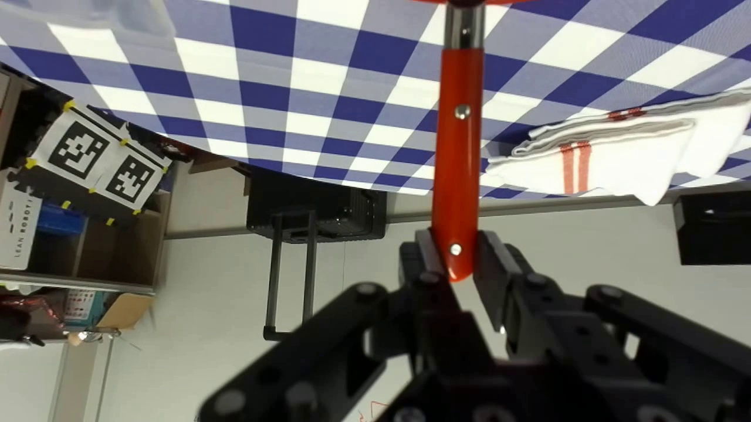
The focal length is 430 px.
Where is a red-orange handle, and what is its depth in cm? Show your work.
Pixel: (460, 103)
Opposite edges: (435, 163), (479, 165)
Apparent size = √((479 - 435)² + (165 - 163)²) = 44 px
True size ≈ 1.6 cm
Distance = focal length · true size / apparent size = 430 · 1.6 / 44 = 15.6 cm
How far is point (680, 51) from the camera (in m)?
0.280
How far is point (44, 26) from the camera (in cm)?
28.6
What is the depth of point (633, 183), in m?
0.432
